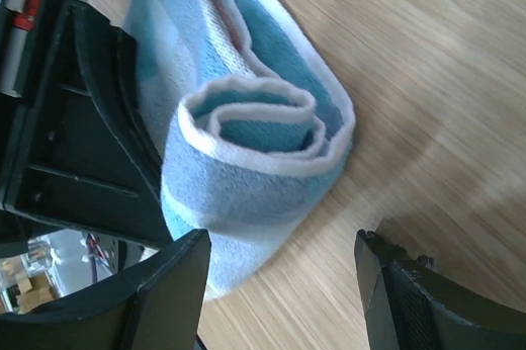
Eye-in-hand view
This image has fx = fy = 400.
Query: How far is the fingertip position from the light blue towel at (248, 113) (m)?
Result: 0.051 m
